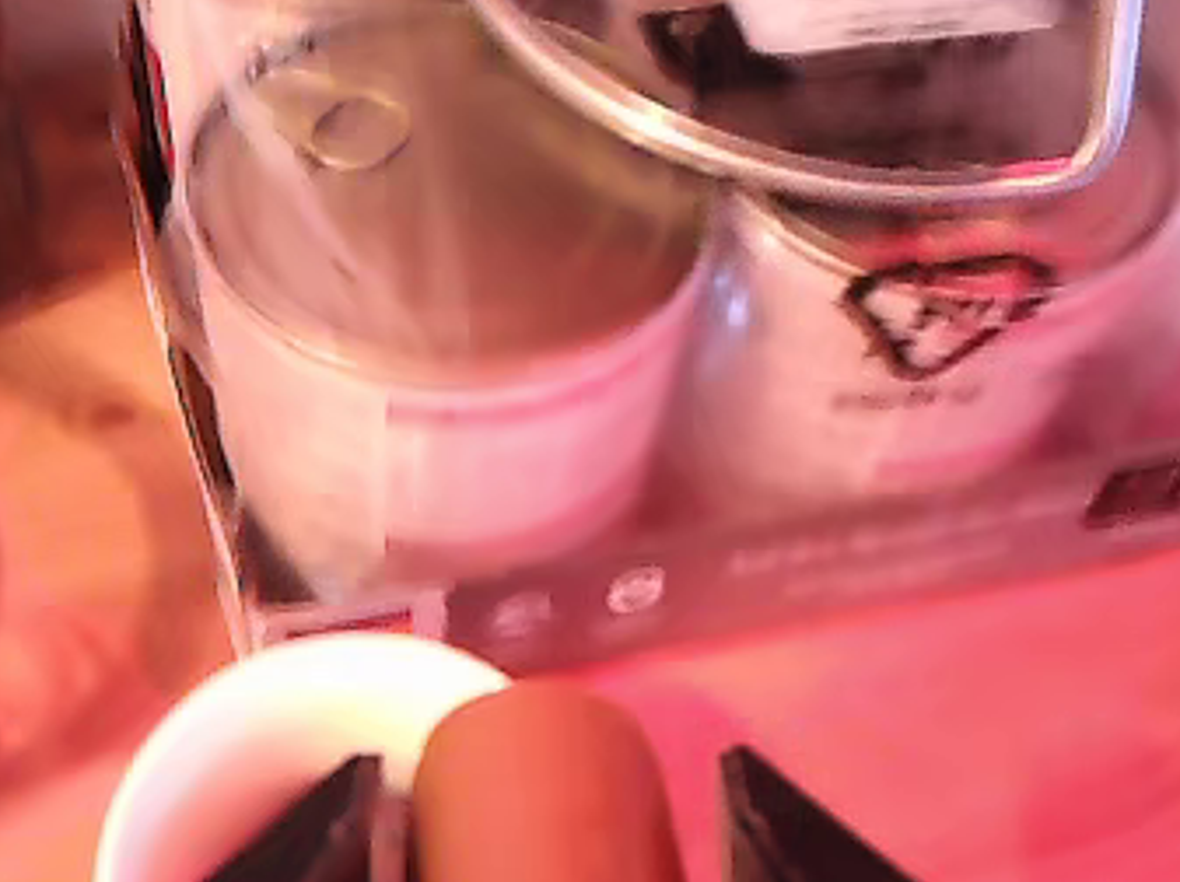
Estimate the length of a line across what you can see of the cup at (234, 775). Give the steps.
True span ≈ 7.0 cm
Opposite edges: (100, 849), (462, 651)
Span in pixels = √((462 − 100)² + (849 − 651)²) = 413 px
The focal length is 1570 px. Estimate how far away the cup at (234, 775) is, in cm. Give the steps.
Distance = focal length × true span / span in pixels = 1570 × 7.0 / 413 = 26.6 cm
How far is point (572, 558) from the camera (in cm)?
32.9
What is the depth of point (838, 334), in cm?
30.4
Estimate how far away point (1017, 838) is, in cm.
35.4
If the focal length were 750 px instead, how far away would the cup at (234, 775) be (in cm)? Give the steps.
Distance = focal length × true span / span in pixels = 750 × 7.0 / 413 = 12.7 cm
